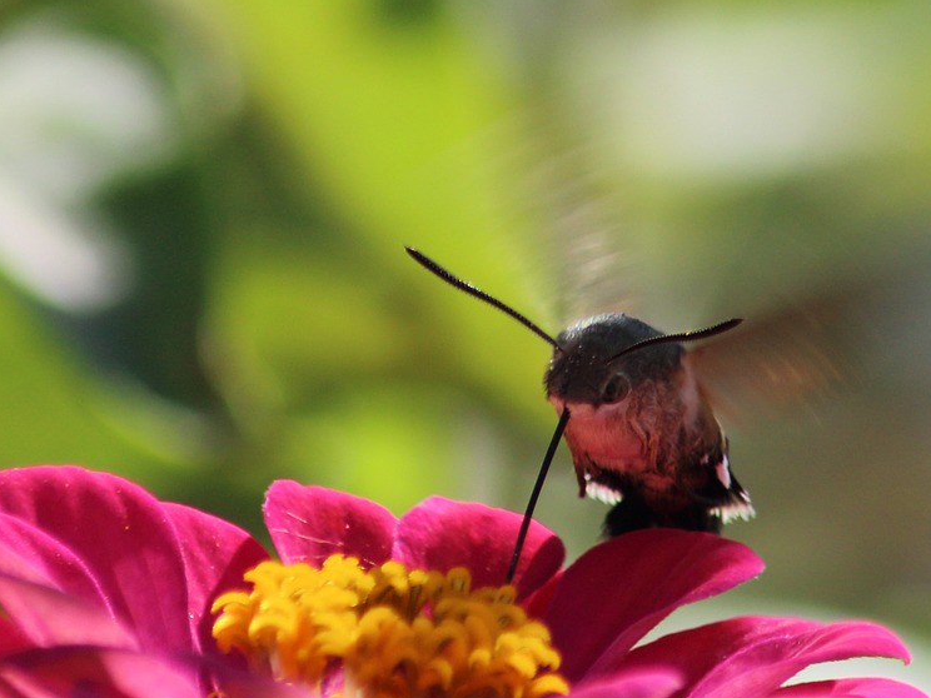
Estimate how far from the lens the hummingbird hawk-moth is. Round it.
19cm

